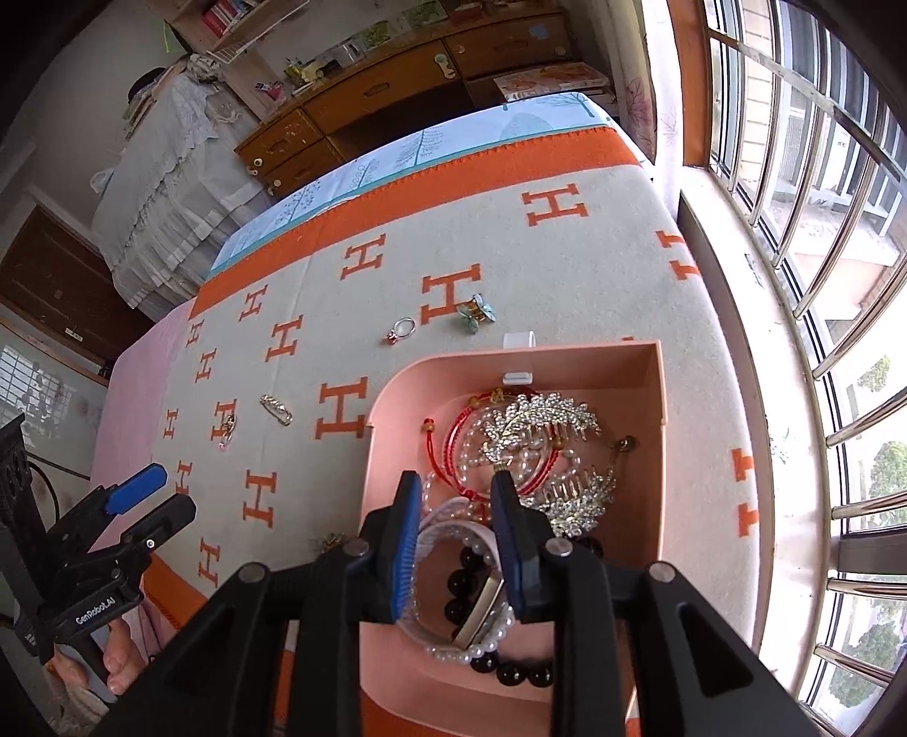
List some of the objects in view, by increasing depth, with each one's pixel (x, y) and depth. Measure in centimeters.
1. black bead bracelet: [541, 674], 11.8 cm
2. white pearl bracelet: [444, 522], 15.0 cm
3. black bead bracelet: [462, 583], 15.0 cm
4. pink plastic box: [623, 382], 15.5 cm
5. red string bracelet: [445, 471], 18.1 cm
6. gold hair clip: [275, 407], 26.7 cm

